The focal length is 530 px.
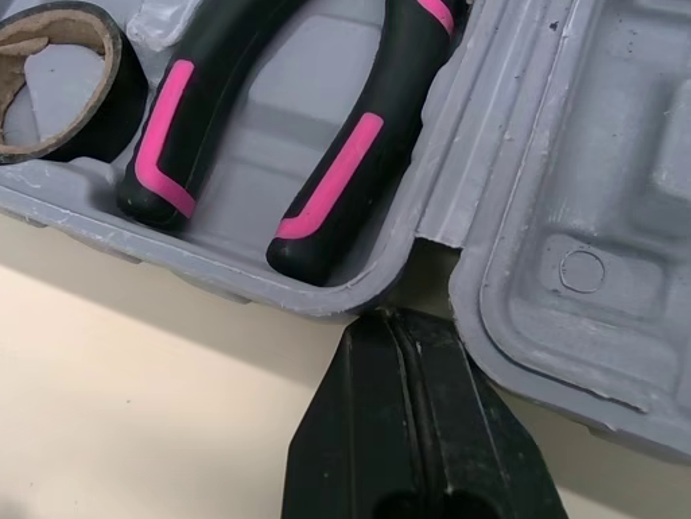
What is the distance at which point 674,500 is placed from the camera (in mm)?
80

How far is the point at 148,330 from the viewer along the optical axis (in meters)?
0.103

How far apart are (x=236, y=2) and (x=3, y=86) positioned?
58mm

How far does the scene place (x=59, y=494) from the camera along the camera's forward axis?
0.095m

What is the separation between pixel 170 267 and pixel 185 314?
0.016m

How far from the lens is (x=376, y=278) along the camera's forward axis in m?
0.084

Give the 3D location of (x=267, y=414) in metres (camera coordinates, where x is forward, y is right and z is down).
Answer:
(0.094, -0.014, 0.028)

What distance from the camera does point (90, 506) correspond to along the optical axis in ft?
0.307

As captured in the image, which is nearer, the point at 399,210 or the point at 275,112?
the point at 399,210

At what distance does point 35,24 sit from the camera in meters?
0.122

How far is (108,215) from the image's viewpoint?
0.318 feet

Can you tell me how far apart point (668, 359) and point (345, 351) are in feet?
0.153

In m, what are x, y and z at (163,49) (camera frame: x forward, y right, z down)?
(0.114, -0.039, -0.045)

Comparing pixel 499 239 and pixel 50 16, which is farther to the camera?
pixel 50 16

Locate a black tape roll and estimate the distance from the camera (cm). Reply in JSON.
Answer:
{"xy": [113, 99], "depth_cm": 11.2}

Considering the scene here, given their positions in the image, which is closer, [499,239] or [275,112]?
[499,239]

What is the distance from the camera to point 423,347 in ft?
0.272

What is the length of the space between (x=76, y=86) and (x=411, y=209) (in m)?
0.082
